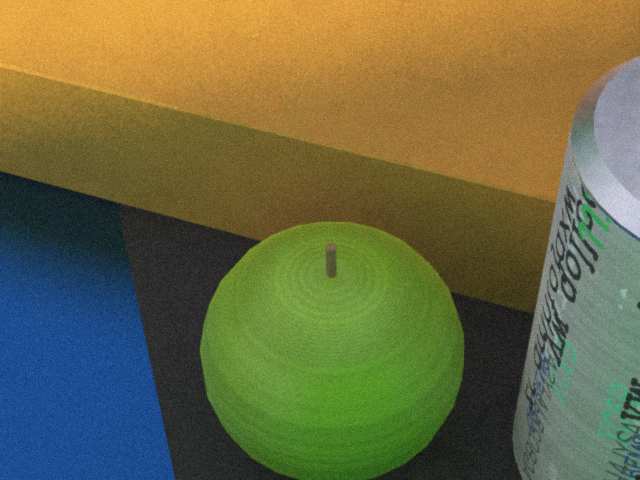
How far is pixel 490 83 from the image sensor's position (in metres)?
0.360

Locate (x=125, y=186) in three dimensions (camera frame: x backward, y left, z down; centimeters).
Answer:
(-39.1, 6.3, -1.7)

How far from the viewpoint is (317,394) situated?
286 millimetres

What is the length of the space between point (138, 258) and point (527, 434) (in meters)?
0.140

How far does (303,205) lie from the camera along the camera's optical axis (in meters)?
0.367

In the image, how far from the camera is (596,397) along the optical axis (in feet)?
0.887

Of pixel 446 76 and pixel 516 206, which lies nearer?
pixel 516 206

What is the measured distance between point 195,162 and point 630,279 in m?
0.168

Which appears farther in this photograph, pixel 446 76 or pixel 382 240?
pixel 446 76

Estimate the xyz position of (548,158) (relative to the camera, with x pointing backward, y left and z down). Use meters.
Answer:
(-0.339, -0.064, -0.023)

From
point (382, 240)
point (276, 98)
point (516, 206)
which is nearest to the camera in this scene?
point (382, 240)

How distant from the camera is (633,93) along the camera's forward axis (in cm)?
25.1

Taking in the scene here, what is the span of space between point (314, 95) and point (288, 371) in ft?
0.335

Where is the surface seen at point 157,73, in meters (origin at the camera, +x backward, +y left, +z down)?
(-0.365, 0.049, -0.050)

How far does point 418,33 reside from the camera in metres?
0.376

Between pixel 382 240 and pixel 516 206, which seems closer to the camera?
pixel 382 240

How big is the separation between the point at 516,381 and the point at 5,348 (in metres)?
0.152

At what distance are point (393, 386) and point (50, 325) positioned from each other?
127mm

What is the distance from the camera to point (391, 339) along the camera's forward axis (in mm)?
289

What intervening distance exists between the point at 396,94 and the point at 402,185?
3.0 centimetres

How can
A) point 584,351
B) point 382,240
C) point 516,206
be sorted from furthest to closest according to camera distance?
point 516,206 > point 382,240 > point 584,351

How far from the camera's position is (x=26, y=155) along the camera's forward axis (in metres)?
0.398

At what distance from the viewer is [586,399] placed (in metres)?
0.274
